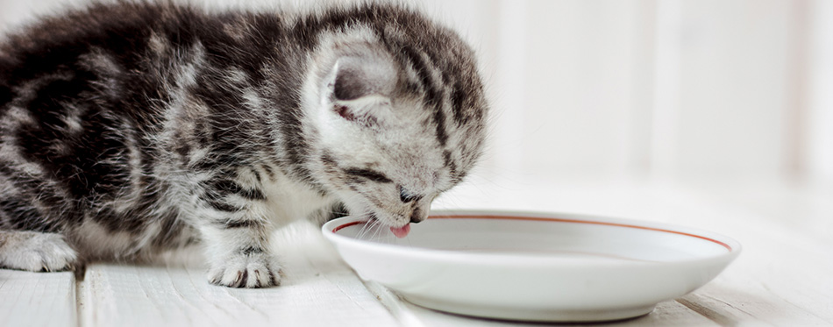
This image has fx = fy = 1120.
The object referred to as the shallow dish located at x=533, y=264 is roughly 142 millimeters long.
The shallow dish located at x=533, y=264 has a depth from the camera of 392 millimeters.
